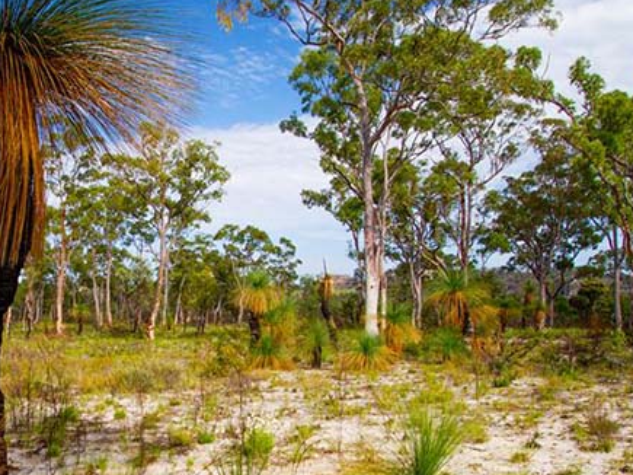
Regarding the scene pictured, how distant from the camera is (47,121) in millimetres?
2253

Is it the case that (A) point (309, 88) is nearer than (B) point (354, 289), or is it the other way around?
(A) point (309, 88)

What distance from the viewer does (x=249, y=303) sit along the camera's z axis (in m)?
12.9

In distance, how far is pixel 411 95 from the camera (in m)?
16.2

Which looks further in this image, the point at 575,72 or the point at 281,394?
the point at 575,72

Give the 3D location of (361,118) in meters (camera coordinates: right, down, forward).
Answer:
(1.24, -3.65, 16.73)

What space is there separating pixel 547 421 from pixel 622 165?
14417 millimetres

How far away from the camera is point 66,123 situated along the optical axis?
2.39m

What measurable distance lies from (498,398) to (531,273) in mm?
31516

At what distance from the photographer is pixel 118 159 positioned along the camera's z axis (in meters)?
2.85

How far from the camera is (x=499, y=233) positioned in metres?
31.6

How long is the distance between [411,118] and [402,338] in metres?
8.19

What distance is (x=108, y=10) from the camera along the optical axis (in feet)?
7.94

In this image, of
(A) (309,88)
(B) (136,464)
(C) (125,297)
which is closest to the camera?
(B) (136,464)

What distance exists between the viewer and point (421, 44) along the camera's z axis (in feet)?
50.9

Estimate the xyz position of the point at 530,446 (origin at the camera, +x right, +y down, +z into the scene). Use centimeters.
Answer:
(236, 240, 587)

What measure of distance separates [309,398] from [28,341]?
16052 millimetres

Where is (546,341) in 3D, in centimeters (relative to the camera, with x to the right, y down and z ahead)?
(725, 351, 1737)

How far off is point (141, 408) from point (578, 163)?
2041 cm

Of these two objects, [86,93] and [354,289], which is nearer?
[86,93]

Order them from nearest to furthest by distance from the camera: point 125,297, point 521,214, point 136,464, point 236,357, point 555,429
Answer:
point 136,464, point 555,429, point 236,357, point 521,214, point 125,297

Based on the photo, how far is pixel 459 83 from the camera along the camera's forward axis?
15.5 metres

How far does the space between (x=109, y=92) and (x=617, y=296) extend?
31546 millimetres
